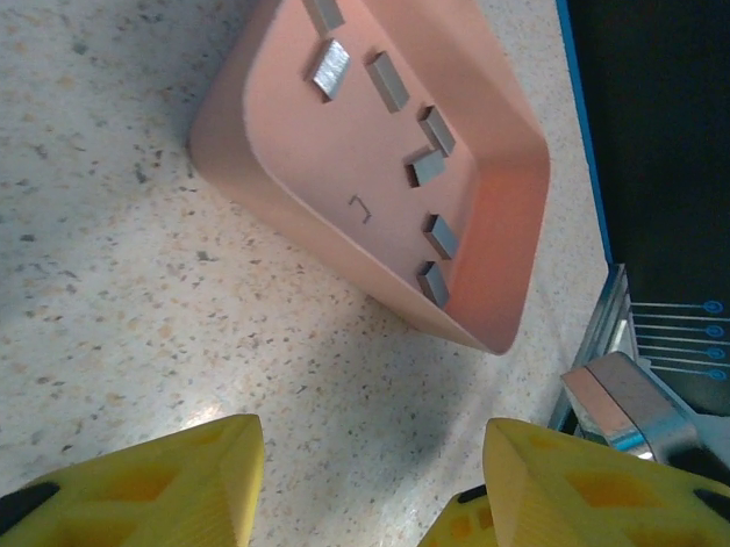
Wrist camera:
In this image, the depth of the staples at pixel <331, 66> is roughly 0.19 meters.
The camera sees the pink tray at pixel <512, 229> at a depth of 0.27 meters.
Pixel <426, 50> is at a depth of 0.22 meters.
